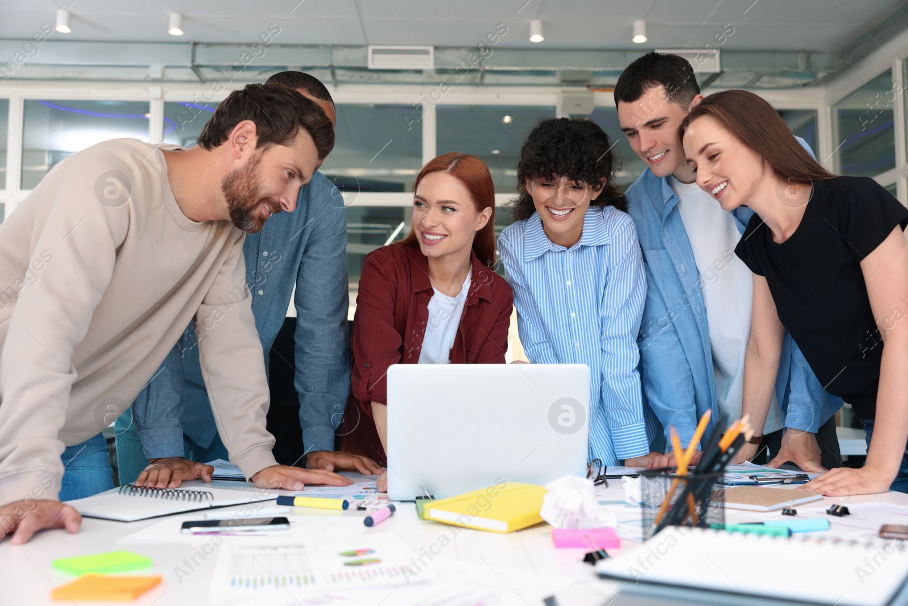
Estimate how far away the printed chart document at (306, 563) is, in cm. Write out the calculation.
Opposite edges: (214, 574), (423, 568)
True size across the line of sight ≈ 26.4 cm
Apparent size = sqrt((423 - 214)^2 + (574 - 568)^2) = 209 px
Focal length ≈ 690 px
Distance from the camera = focal length * true size / apparent size = 690 * 26.4 / 209 = 87.2 cm
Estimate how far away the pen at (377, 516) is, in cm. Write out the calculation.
Opposite edges: (363, 523), (395, 507)
True size across the line of sight ≈ 6.0 cm
Apparent size = sqrt((395 - 363)^2 + (523 - 507)^2) = 36 px
Distance from the camera = focal length * true size / apparent size = 690 * 6.0 / 36 = 115.0 cm
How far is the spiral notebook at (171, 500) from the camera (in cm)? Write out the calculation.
Opposite edges: (66, 502), (279, 491)
True size across the line of sight ≈ 40.5 cm
Apparent size = sqrt((279 - 66)^2 + (502 - 491)^2) = 213 px
Distance from the camera = focal length * true size / apparent size = 690 * 40.5 / 213 = 131.2 cm
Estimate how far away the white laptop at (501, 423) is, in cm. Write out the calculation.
Opposite edges: (387, 436), (588, 436)
True size across the line of sight ≈ 38.3 cm
Apparent size = 588 - 387 = 201 px
Distance from the camera = focal length * true size / apparent size = 690 * 38.3 / 201 = 131.5 cm
